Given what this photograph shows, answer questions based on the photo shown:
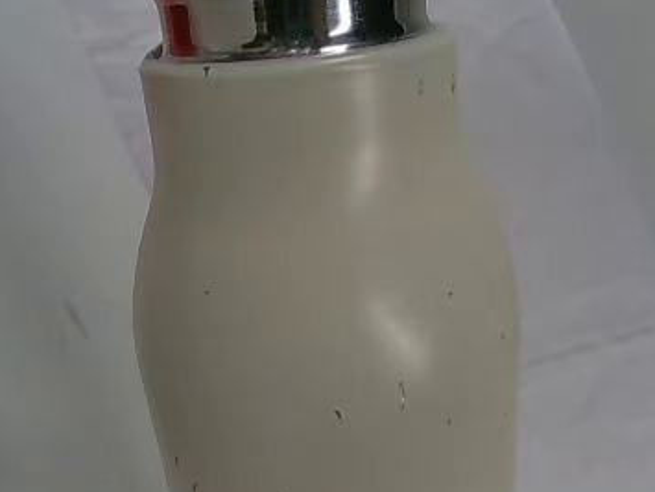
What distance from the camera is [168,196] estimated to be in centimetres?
11.4

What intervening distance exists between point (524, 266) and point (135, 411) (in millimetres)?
294

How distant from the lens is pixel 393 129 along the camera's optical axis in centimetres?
10.5

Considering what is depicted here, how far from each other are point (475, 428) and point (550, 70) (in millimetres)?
447

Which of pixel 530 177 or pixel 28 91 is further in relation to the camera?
pixel 530 177

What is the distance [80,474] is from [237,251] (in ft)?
0.652

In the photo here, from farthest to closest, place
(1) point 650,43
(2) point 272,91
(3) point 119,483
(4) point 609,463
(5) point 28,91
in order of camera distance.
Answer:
(1) point 650,43, (4) point 609,463, (5) point 28,91, (3) point 119,483, (2) point 272,91

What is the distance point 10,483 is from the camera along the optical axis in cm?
22.9

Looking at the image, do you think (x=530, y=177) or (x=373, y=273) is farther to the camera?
(x=530, y=177)

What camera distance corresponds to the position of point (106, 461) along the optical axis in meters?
0.288

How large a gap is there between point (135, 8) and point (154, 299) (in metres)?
0.501

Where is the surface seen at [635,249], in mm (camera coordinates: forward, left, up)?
(501, -212, -3)

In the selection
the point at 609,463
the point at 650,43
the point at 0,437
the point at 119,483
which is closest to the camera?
the point at 0,437

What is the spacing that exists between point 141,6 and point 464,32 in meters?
0.242

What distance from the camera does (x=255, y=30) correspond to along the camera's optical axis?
0.103 m

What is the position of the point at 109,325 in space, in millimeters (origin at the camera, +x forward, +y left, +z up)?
(351, 106, -39)

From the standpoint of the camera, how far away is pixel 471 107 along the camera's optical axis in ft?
1.719

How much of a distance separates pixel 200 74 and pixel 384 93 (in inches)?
1.01

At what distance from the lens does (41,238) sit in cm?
32.9

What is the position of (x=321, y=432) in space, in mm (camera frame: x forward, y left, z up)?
(112, 1, -29)

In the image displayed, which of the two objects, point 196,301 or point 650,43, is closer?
point 196,301

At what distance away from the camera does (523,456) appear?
0.502m

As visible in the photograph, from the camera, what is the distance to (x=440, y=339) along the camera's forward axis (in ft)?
0.366
